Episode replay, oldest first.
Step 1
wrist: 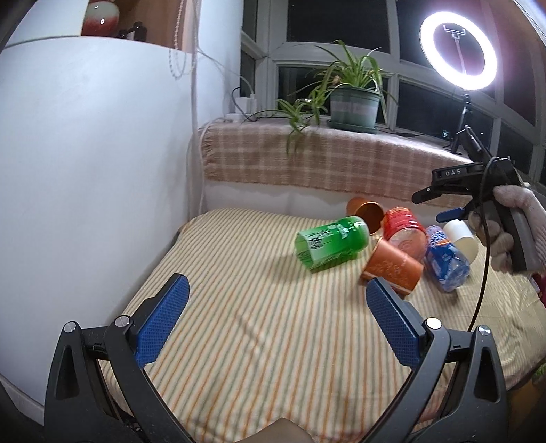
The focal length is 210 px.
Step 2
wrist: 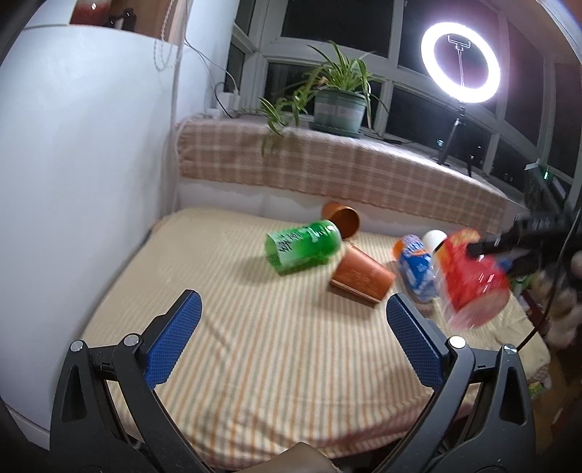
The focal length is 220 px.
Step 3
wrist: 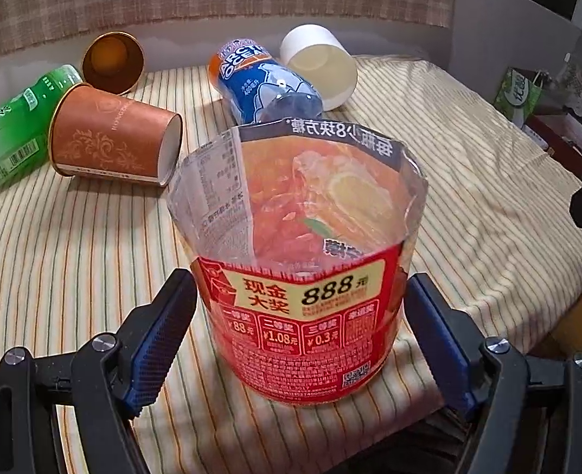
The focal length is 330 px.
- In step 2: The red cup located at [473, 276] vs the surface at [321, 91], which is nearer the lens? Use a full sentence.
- Of the red cup located at [473, 276] and the surface at [321, 91], the shallower in depth is the red cup located at [473, 276].
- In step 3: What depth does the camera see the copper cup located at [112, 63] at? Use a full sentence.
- The camera sees the copper cup located at [112, 63] at a depth of 29.6 cm.
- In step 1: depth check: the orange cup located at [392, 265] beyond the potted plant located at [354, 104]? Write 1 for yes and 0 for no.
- 0
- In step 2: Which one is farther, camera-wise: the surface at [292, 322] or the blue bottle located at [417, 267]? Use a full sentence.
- Ranking the surface at [292, 322] and the blue bottle located at [417, 267] by depth, the farther comes out as the blue bottle located at [417, 267].
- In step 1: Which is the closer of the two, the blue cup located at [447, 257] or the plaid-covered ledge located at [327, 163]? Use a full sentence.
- Measured from the camera, the closer of the blue cup located at [447, 257] and the plaid-covered ledge located at [327, 163] is the blue cup.
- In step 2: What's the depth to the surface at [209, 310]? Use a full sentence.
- The range from the camera to the surface at [209, 310] is 26.1 cm.
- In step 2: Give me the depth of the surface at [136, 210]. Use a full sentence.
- The surface at [136, 210] sits 37.0 cm from the camera.
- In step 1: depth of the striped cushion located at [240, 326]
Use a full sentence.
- The distance from the camera to the striped cushion located at [240, 326] is 23.5 cm.
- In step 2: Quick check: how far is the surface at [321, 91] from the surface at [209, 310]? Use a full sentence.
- The real-world distance between the surface at [321, 91] and the surface at [209, 310] is approximately 52.1 cm.
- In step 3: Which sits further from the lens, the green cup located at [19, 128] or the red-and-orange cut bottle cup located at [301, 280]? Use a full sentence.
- Between the red-and-orange cut bottle cup located at [301, 280] and the green cup located at [19, 128], the more distant from the lens is the green cup.
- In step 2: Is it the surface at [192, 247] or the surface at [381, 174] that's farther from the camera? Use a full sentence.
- Out of the surface at [192, 247] and the surface at [381, 174], the one further from the camera is the surface at [381, 174].
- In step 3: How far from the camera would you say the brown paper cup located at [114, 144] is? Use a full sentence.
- Measured from the camera, the brown paper cup located at [114, 144] is 18.4 cm away.
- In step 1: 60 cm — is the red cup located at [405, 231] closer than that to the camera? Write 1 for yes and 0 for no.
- 1
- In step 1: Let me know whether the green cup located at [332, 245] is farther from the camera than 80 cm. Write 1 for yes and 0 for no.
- 0
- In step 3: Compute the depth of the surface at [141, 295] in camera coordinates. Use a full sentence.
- Seen from the camera, the surface at [141, 295] lies at a depth of 17.0 cm.
